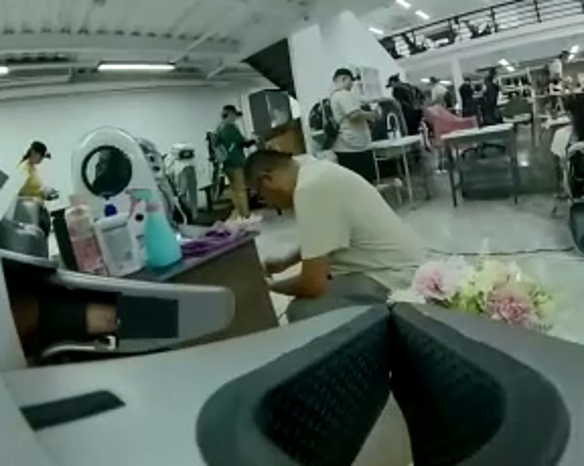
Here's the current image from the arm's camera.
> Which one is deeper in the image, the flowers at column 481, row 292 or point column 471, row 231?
point column 471, row 231
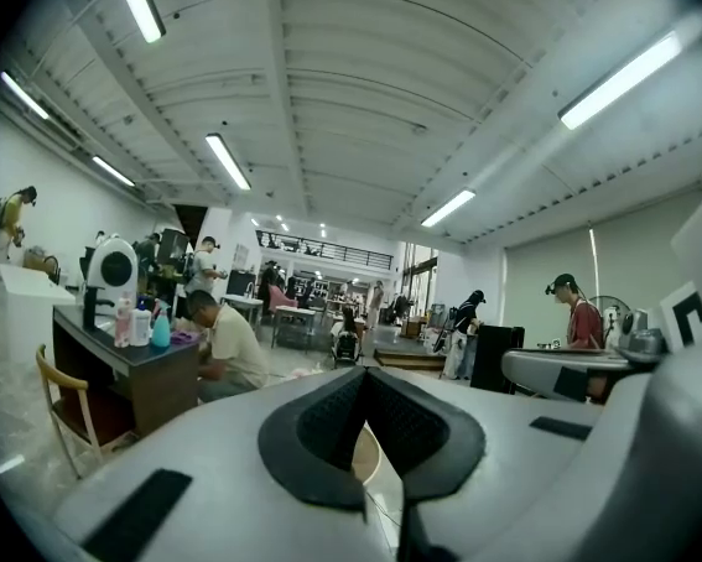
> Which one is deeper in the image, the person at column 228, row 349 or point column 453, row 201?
point column 453, row 201
